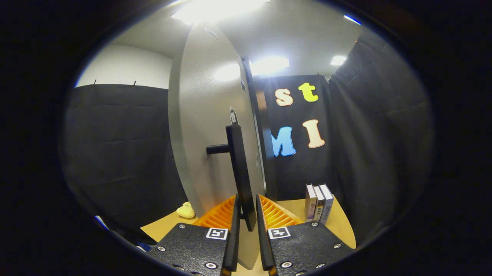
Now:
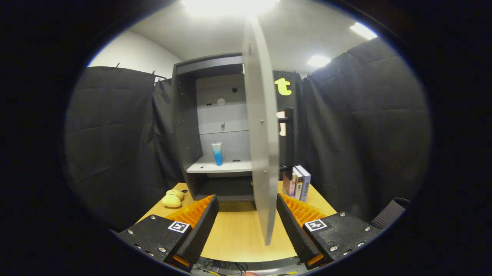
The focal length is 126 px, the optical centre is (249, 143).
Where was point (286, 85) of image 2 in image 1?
[311, 90]
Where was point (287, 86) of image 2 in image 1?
[313, 91]
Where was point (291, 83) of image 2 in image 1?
[316, 87]
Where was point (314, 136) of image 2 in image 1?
[347, 146]
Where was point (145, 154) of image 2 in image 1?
[168, 166]
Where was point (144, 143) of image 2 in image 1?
[168, 156]
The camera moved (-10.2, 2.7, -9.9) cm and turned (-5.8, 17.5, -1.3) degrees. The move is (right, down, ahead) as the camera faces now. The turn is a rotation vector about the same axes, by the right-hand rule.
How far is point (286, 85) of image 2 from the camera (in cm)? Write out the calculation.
Match in image 1: (311, 90)
Lens distortion: too large to triangulate
Estimated depth ≈ 126.3 cm
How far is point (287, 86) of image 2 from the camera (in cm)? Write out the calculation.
Match in image 1: (313, 91)
Lens distortion: too large to triangulate
Estimated depth ≈ 126.7 cm
